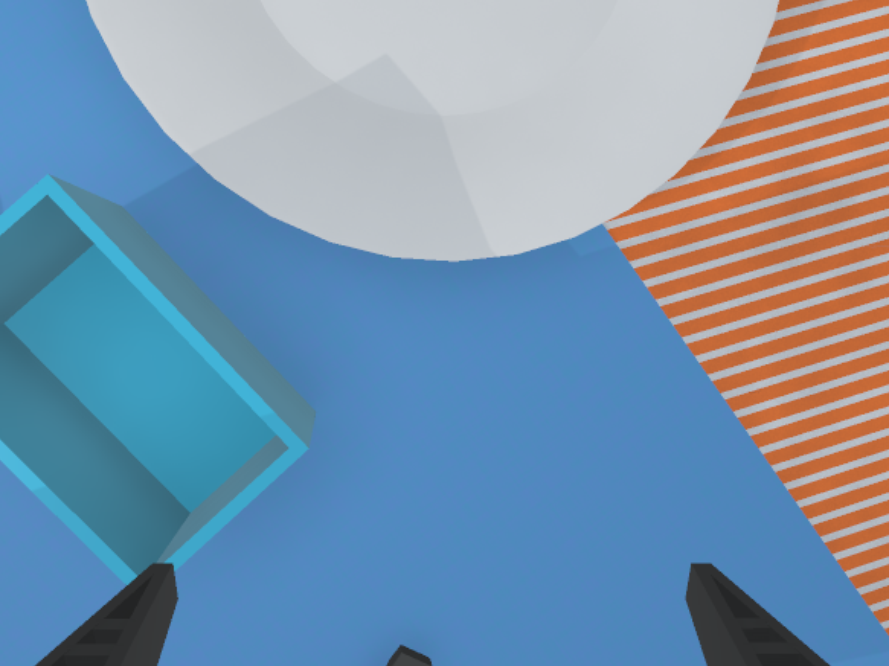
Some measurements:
### Gripper aimed at pixel x=377, y=485, within 3 cm? Answer yes or no.
No.

### From the camera, how far is pixel x=377, y=485? Reply in plain English.
The distance between the lens and pixel x=377, y=485 is 31 cm.

### how far forward along the tool axis is the bin at x=101, y=377 relative to the finger tips
Reply in plain English.
The bin at x=101, y=377 lies ahead of the gripper tips, along the gripper axis, by 13 cm.

